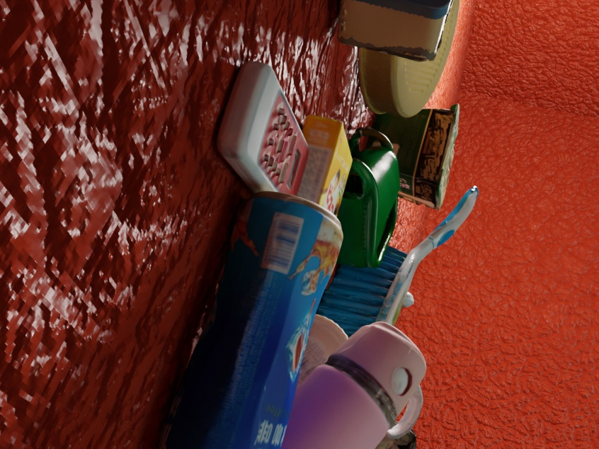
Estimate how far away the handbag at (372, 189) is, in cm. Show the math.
Edge pixels: (381, 132), (358, 267)
Actual size across the view ~ 13.7 cm
Size in the image = sqrt((381 - 358)**2 + (267 - 132)**2) = 137 px
Focal length ~ 650 px
Depth = focal length * actual size / size in the image = 650 * 13.7 / 137 = 65.0 cm
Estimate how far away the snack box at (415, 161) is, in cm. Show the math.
Edge pixels: (427, 108), (428, 206)
Actual size across the view ~ 12.7 cm
Size in the image = sqrt((428 - 427)**2 + (206 - 108)**2) = 98 px
Depth = focal length * actual size / size in the image = 650 * 12.7 / 98 = 84.2 cm
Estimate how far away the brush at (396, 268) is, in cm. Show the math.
Edge pixels: (318, 313), (476, 186)
Actual size across the view ~ 22.6 cm
Size in the image = sqrt((476 - 318)**2 + (313 - 186)**2) = 203 px
Depth = focal length * actual size / size in the image = 650 * 22.6 / 203 = 72.4 cm
